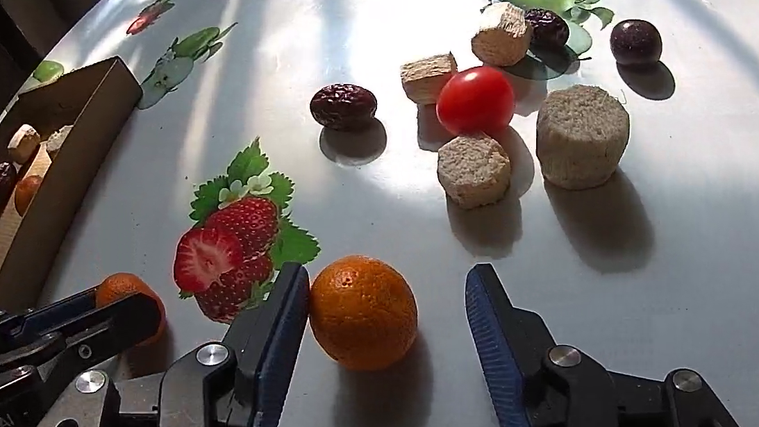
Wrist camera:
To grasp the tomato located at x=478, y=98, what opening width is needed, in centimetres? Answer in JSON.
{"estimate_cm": 3.1}
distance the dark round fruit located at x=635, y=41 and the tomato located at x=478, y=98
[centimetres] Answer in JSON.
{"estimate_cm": 8.5}
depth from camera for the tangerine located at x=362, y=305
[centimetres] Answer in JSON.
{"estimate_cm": 11.1}
